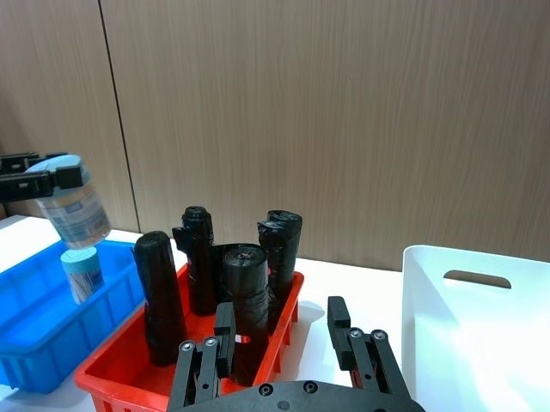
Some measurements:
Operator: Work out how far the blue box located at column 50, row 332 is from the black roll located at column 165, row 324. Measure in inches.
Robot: 4.8in.
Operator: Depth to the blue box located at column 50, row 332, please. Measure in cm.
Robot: 36.8cm.
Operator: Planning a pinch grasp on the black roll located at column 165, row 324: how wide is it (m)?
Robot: 0.037m.
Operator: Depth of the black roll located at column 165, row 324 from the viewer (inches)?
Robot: 15.3in.
